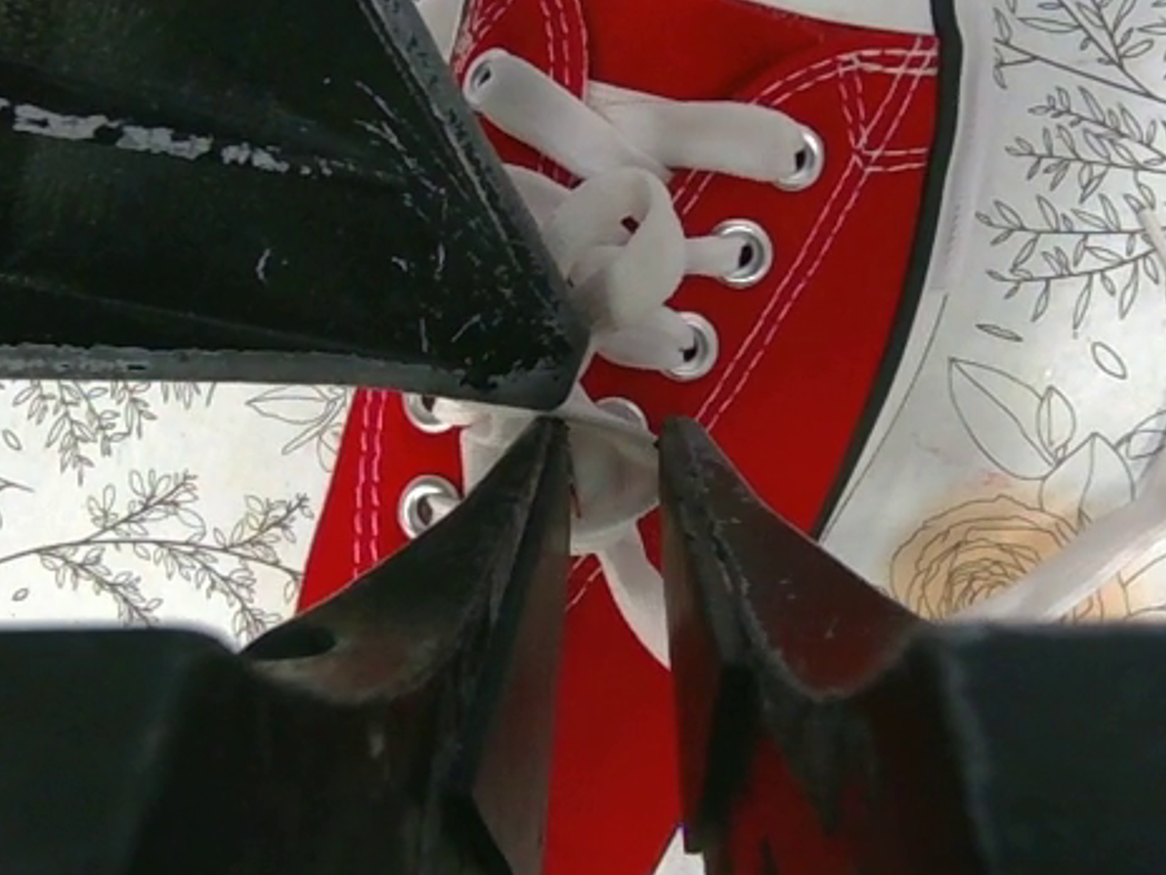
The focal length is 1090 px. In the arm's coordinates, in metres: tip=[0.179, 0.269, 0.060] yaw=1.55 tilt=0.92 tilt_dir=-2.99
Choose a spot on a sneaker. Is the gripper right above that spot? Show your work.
Sneaker: at (707, 13)
Spot straight below the gripper: (612, 442)
Gap right in the picture ≈ 0.012 m
Gap up in the picture ≈ 0.062 m
Picture right, in the arm's axes = (cos(yaw), sin(yaw)) = (cos(1.55), sin(1.55)) = (0.021, 1.000)
Picture up, in the arm's axes = (-sin(yaw), cos(yaw)) = (-1.000, 0.021)
Move = gap right × picture right + gap up × picture up = 0.012 × (0.021, 1.000) + 0.062 × (-1.000, 0.021) = (-0.062, 0.013) m
Goal = tip + move = (0.179, 0.269) + (-0.062, 0.013) = (0.117, 0.282) m
Length of the move = √((-0.062)² + 0.013²) = 0.063 m
Lined up (within 0.02 m)? 0.063 ≥ 0.02, so no
